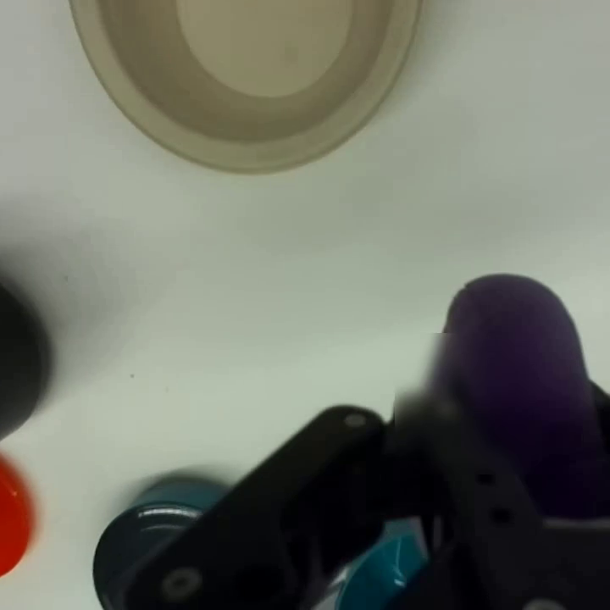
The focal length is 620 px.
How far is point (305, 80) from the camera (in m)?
0.30
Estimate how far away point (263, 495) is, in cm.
10.1
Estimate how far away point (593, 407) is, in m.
0.14
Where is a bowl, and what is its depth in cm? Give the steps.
Position in the image: (249, 81)
Edge pixels: (104, 86), (390, 86)
Span in pixels = 390 − 104 = 286 px
Real span ≈ 13.0 cm
Depth = focal length × real span ÷ span in pixels = 620 × 13.0 ÷ 286 = 28.2 cm
